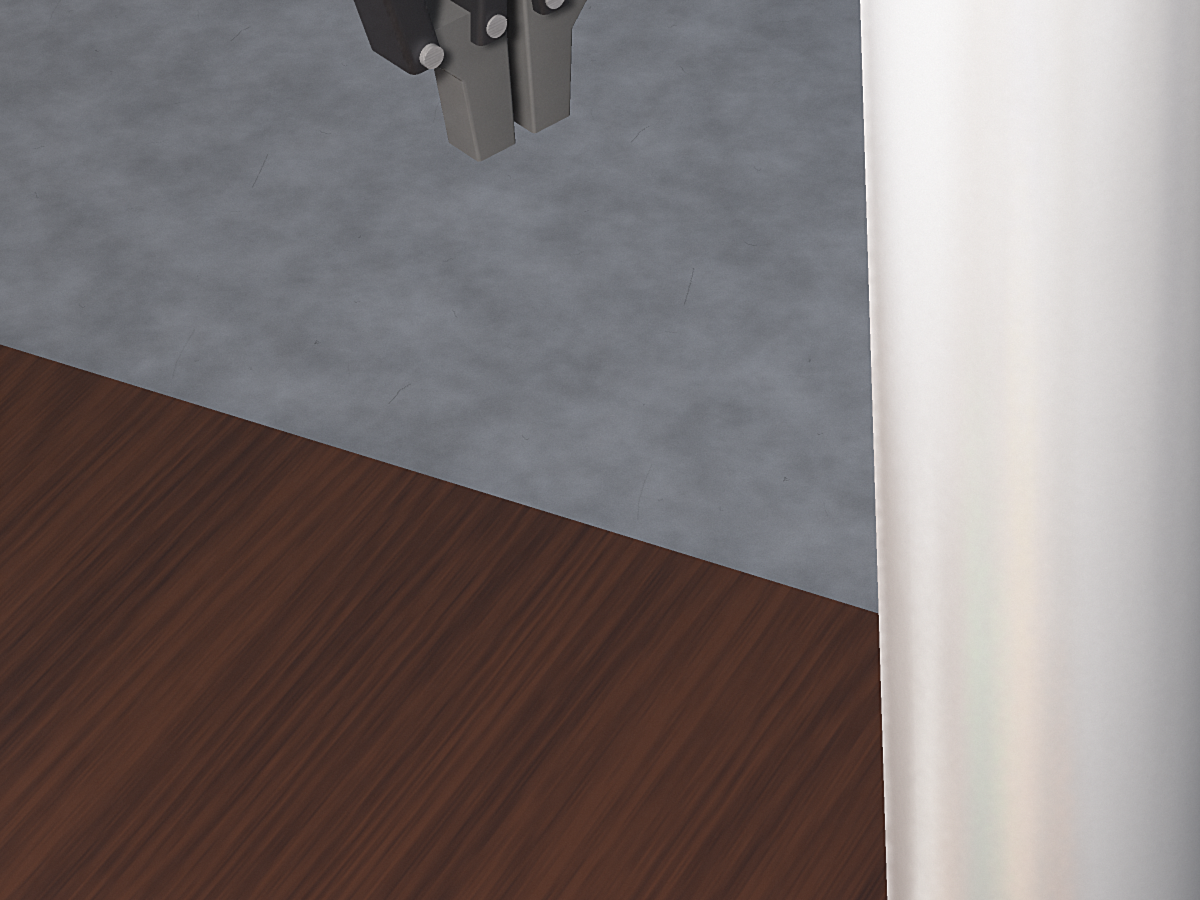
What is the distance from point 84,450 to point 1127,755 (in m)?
0.711

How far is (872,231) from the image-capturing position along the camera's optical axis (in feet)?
0.981

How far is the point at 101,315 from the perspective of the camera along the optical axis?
236.7cm

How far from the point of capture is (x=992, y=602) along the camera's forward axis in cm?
30.3

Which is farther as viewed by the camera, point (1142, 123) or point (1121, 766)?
point (1121, 766)

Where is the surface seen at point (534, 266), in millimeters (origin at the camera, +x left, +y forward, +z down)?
(49, 2398, -138)

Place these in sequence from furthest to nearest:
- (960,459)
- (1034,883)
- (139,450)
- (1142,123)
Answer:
(139,450), (1034,883), (960,459), (1142,123)

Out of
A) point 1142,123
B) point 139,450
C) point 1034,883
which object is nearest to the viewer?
point 1142,123

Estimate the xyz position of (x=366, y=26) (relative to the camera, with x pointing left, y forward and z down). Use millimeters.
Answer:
(43, 590, -78)

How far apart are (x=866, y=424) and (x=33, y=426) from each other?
4.218 ft

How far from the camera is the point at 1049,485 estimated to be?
295mm

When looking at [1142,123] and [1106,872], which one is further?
[1106,872]

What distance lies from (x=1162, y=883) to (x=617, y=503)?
1.855 metres

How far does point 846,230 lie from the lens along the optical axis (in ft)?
7.942

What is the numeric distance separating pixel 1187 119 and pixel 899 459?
47 millimetres

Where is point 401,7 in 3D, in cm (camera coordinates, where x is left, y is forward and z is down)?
(3.6, 57.8, -8.0)

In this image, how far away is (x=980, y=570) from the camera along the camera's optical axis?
30.2 centimetres

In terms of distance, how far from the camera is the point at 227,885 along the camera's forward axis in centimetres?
83.8

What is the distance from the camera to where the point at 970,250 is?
0.938ft

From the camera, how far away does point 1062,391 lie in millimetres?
289

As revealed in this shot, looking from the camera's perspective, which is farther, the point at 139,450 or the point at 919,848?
the point at 139,450
